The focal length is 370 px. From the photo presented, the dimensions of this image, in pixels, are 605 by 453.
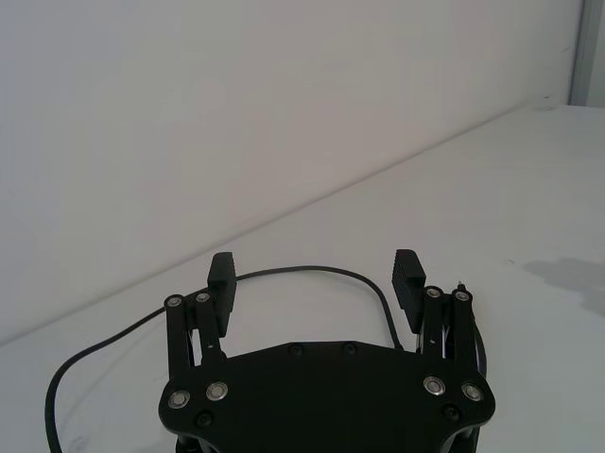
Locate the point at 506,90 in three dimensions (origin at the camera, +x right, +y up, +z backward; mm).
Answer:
(394, 266, -710)

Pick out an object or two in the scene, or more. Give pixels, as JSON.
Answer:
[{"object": "cable", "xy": [312, 268]}]

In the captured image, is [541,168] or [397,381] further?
[541,168]

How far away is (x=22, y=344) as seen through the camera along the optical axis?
0.409 m

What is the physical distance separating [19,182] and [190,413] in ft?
1.259

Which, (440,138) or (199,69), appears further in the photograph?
(440,138)

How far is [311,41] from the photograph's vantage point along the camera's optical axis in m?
0.479

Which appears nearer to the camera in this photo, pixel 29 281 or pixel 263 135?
pixel 29 281

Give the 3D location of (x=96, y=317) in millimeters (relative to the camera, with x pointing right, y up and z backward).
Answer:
(-237, -104, -428)

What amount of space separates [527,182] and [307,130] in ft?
0.961

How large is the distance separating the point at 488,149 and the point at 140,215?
517mm

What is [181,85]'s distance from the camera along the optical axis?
41.6 centimetres

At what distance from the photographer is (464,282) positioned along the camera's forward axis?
346 millimetres

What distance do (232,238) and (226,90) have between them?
7.64 inches

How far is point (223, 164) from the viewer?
47.4cm

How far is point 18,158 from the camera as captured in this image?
36.0 centimetres

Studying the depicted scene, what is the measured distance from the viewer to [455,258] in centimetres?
38.0

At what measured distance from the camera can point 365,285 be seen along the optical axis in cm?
38.3
